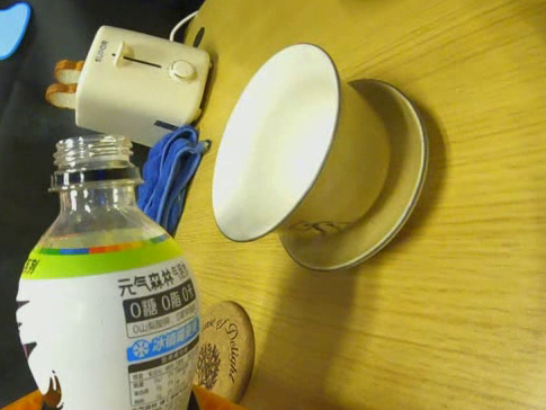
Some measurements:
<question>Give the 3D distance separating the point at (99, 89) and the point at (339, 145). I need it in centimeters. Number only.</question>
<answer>35.8</answer>
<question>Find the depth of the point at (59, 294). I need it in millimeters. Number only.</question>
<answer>75</answer>
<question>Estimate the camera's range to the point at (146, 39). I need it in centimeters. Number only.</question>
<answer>38.9</answer>
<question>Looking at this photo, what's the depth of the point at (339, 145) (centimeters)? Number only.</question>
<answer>9.9</answer>
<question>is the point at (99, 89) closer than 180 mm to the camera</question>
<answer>No</answer>
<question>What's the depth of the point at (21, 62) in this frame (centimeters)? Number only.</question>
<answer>54.9</answer>
